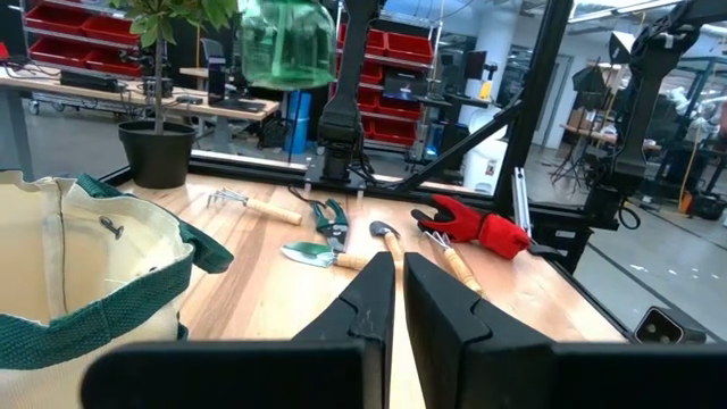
From the camera's point of view, is the surface at (619,327) or the surface at (184,113) farther away? -> the surface at (184,113)
Give me the depth of the surface at (203,161). -> about 76.8 centimetres
Now determine: the surface at (435,199) or the surface at (306,255), which is farther from the camera? -> the surface at (435,199)
What's the depth of the surface at (701,158) in this frame? -> about 457.8 centimetres
Distance of the surface at (592,46) from the lens? -> about 511.6 centimetres
The surface at (619,327) from the surface at (592,46), distance? -> about 598.4 centimetres
Distance between the surface at (203,161) and the surface at (435,199) please -> about 48.6 centimetres
Estimate the distance that separates the surface at (701,158) and the surface at (306,255). -> about 596.5 centimetres
